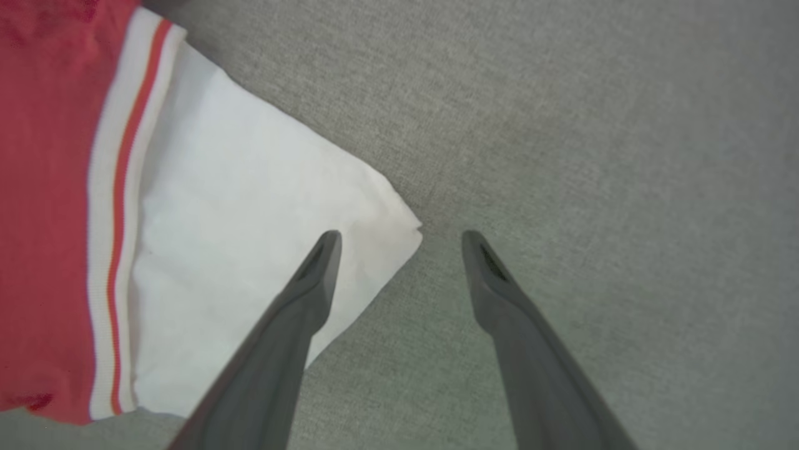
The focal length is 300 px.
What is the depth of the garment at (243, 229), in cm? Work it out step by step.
True size ≈ 13.6 cm
Edges: (135, 394), (310, 130)
Apparent size = √((310 − 135)² + (394 − 130)²) = 317 px
Distance from the camera = focal length × true size / apparent size = 300 × 13.6 / 317 = 12.9 cm
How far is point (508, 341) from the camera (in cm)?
7.4
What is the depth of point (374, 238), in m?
0.130
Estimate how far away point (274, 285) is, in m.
0.127
